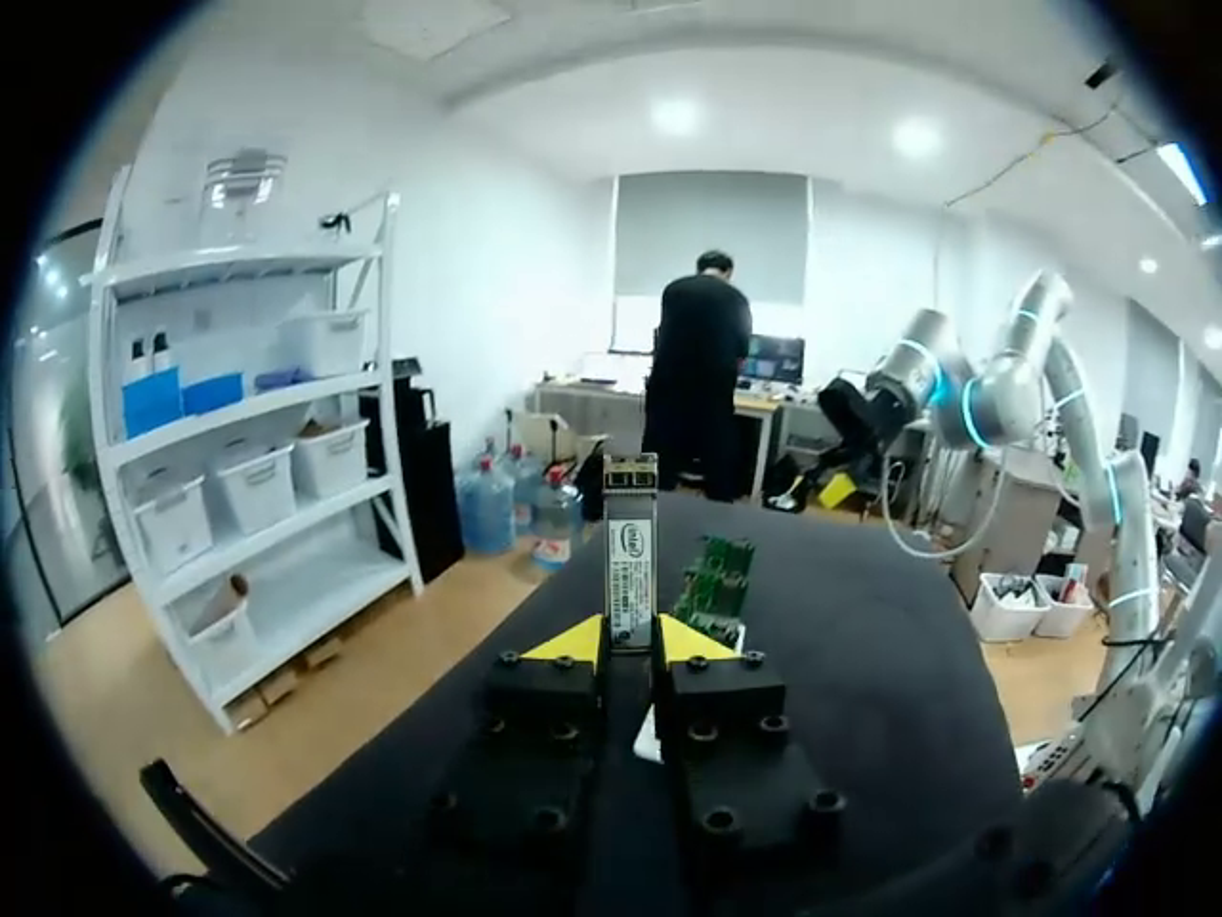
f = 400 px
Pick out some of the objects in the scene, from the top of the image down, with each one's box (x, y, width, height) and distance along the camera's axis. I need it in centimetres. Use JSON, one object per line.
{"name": "white plastic bin", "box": [281, 309, 88, 69], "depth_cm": 107.8}
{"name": "computer monitor", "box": [741, 334, 63, 52], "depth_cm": 275.0}
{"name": "office desk", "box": [533, 382, 252, 120], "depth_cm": 355.2}
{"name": "white plastic bin", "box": [294, 420, 75, 79], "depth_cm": 111.3}
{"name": "clear plastic container", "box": [504, 445, 38, 92], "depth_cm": 215.8}
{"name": "clear plastic container", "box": [458, 455, 58, 99], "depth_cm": 193.1}
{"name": "clear plastic container", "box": [533, 468, 49, 101], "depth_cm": 181.8}
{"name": "green circuit board", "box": [672, 537, 82, 111], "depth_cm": 36.6}

